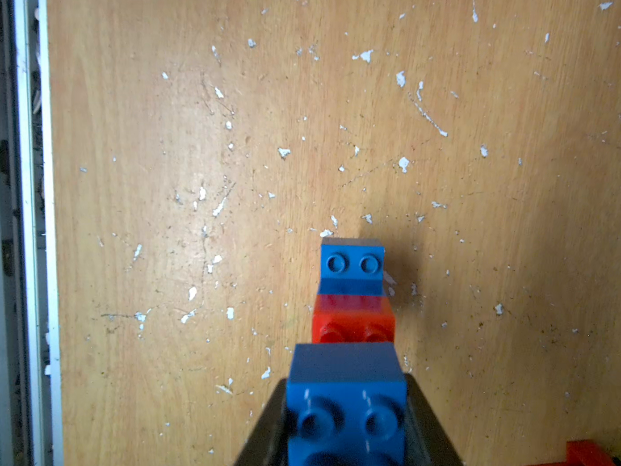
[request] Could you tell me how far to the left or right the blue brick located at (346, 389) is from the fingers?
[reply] 0.2 centimeters to the right.
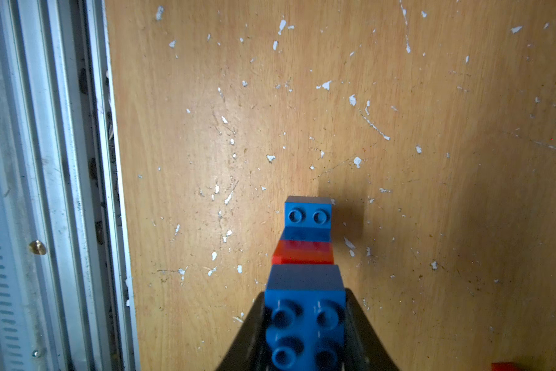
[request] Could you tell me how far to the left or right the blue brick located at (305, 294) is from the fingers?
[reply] 0.2 centimeters to the right.
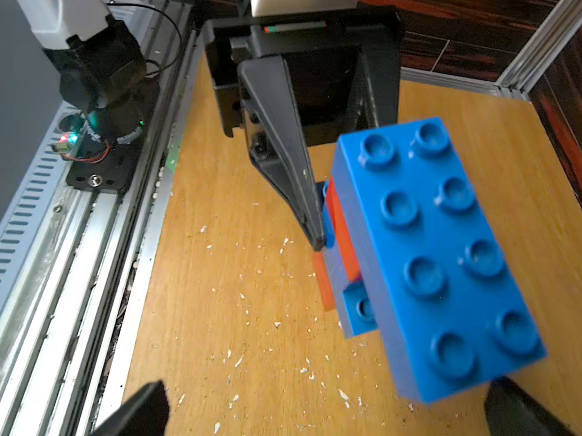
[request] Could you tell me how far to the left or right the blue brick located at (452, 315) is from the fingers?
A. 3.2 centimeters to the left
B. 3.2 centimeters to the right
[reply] B
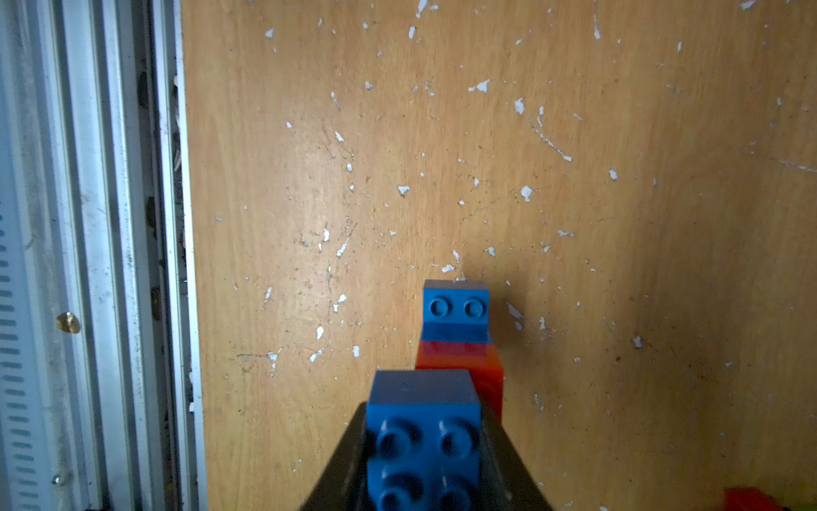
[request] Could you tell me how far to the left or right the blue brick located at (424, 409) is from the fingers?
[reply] 0.2 centimeters to the right.
